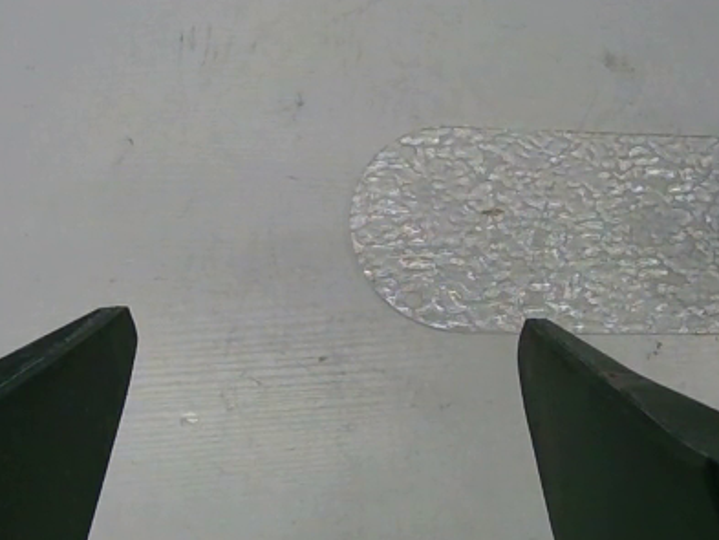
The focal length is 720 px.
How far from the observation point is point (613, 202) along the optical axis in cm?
40.5

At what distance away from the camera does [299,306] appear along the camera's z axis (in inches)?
14.69

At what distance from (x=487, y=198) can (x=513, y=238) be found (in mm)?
26

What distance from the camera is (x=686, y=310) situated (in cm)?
39.2

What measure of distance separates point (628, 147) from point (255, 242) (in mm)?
221

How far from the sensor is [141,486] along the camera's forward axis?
343 mm

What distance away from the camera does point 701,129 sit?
424 mm

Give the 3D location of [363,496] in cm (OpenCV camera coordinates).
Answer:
(0.2, 10.9, 35.1)

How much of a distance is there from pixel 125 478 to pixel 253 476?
6.1 cm

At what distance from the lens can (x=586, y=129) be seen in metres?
0.42

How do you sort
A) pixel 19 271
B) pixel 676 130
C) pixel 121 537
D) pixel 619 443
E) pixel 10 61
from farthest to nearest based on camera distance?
pixel 676 130 → pixel 10 61 → pixel 19 271 → pixel 121 537 → pixel 619 443

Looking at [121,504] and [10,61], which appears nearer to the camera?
[121,504]

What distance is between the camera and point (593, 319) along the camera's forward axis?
1.266 feet

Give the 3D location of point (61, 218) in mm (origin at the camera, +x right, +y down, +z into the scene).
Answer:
(-157, -27, 374)

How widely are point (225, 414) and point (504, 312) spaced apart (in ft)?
0.50

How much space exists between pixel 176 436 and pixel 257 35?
0.23 m

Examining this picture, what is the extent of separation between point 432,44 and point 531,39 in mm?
61

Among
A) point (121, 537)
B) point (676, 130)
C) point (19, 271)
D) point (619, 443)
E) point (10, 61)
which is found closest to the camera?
point (619, 443)

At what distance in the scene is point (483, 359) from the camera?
0.38 m

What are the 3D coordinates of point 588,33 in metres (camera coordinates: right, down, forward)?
(0.140, -0.144, 0.435)

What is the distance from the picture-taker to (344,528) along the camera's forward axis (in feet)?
1.14

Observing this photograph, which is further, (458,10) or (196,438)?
(458,10)

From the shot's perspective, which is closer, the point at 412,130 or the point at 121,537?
the point at 121,537
